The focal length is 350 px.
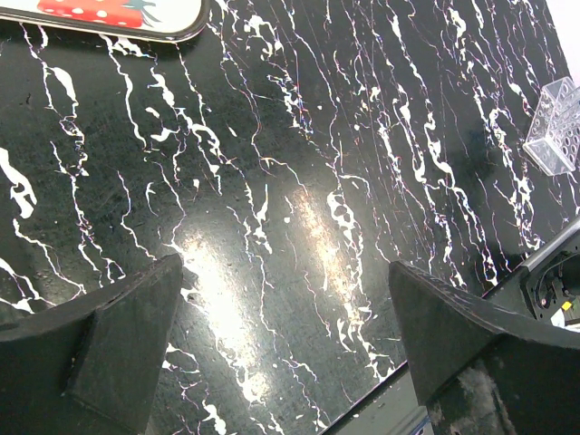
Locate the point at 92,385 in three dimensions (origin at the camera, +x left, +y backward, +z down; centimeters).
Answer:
(4.6, -8.1, 3.8)

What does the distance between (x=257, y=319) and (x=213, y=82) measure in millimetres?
217

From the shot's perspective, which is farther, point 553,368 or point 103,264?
point 103,264

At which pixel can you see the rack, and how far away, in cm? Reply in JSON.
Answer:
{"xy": [557, 127], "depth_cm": 51.0}

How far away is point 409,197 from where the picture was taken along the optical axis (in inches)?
16.25

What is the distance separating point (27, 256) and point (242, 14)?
0.28 meters

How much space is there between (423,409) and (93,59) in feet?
1.05

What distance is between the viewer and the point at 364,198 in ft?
1.26

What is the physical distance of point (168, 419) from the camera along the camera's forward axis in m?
0.27

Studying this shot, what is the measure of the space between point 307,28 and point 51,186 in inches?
11.36

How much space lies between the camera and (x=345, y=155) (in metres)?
0.38

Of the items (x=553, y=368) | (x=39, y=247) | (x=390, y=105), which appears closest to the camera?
(x=553, y=368)

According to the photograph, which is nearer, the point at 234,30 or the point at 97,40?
the point at 97,40

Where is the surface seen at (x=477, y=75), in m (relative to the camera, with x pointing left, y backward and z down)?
(-0.264, -0.497, -0.206)

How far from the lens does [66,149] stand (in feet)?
0.86

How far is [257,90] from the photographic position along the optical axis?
1.113 feet

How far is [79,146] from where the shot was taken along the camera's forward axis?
266 mm

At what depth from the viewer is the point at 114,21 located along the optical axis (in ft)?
0.92
